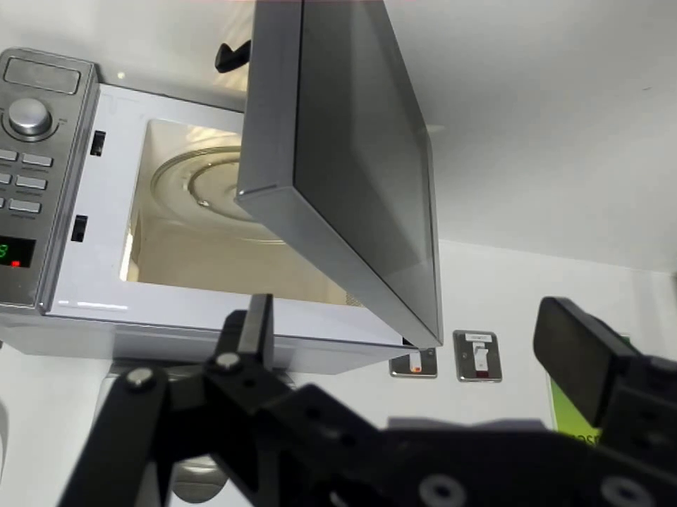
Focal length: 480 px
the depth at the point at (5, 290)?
approximately 36.1 centimetres
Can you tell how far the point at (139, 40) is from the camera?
approximately 43.9 centimetres
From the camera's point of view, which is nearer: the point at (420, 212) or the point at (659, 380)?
the point at (659, 380)
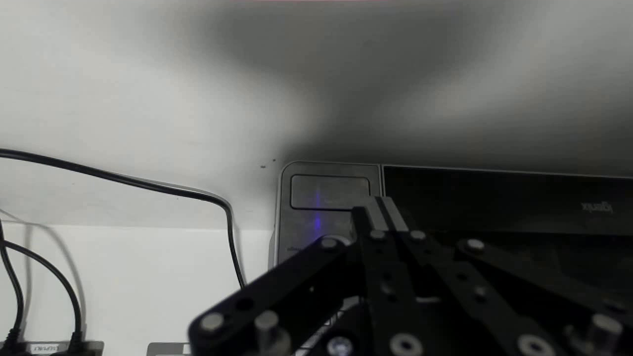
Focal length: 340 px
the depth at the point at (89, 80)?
approximately 19.4 centimetres
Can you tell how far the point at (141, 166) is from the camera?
approximately 31.0 centimetres
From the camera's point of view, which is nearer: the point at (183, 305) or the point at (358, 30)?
the point at (358, 30)
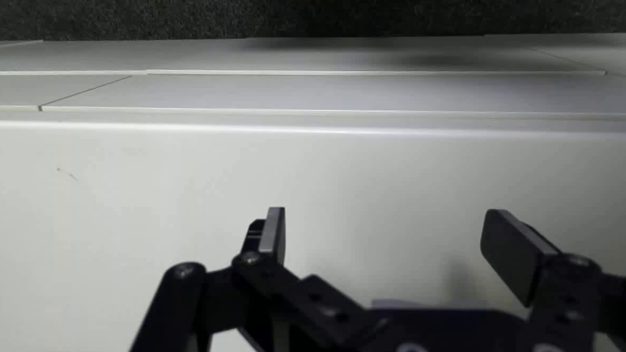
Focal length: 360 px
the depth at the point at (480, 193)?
approximately 26.4 centimetres
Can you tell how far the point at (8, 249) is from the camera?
approximately 34.7 centimetres
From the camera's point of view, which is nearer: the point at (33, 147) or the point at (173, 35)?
the point at (33, 147)
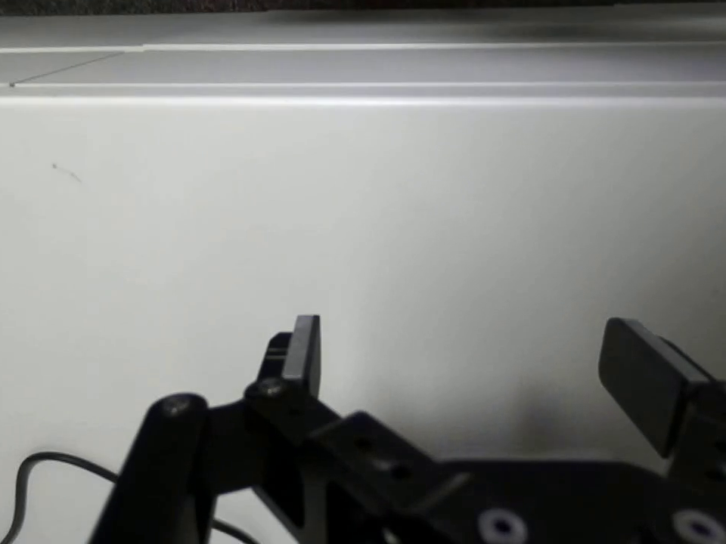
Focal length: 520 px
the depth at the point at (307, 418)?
approximately 10.3 centimetres
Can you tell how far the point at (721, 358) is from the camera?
approximately 33.2 centimetres
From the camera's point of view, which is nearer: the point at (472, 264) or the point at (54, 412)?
the point at (472, 264)
